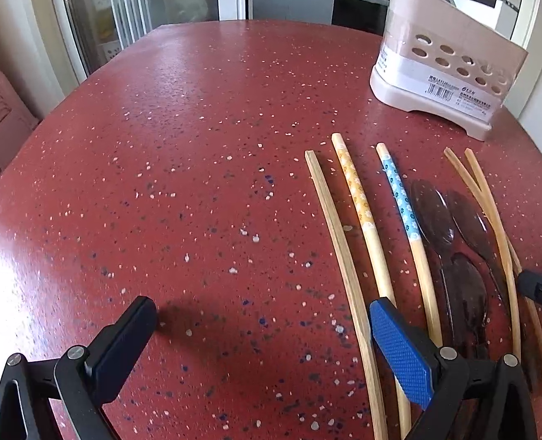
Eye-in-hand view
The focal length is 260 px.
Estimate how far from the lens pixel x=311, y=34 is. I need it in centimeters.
36.7 centimeters
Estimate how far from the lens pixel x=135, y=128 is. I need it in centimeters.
19.1 centimeters
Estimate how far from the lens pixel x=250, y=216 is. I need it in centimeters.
14.3 centimeters
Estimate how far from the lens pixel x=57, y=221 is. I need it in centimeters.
13.7 centimeters
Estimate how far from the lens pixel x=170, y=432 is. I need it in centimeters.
7.8 centimeters
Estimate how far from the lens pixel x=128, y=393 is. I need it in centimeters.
8.6 centimeters
